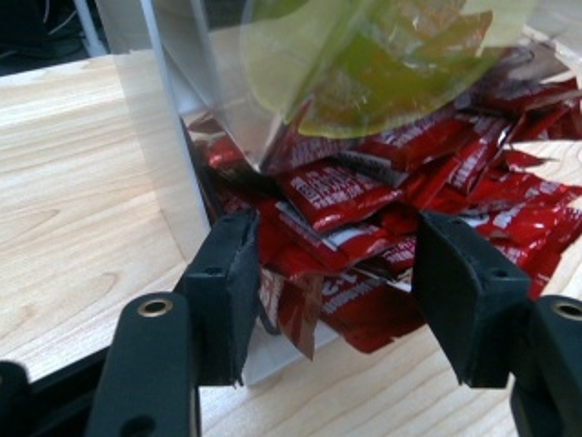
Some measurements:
How far back from the lens is the red packets @ column 350, row 195? Report lengths in centimeters. Digits only.
10.2
If I drew a straight line from the red packets @ column 350, row 195 to point column 31, row 197, how long would it be? Report lengths in centimeters. Digits only.
23.0
Roughly how much farther back than point column 308, row 170 is point column 31, row 197? Report lengths in centimeters. Digits only.
14.7
Please determine whether point column 537, row 51 is closer to the camera than point column 295, row 403. True or false?
true
Need depth of point column 366, row 97 from the camera. Report lengths in centimeters. Digits only.
8.0
Please give distance of point column 308, row 170 from point column 366, row 97. Report lengths in centimeters. Digits only.
2.7
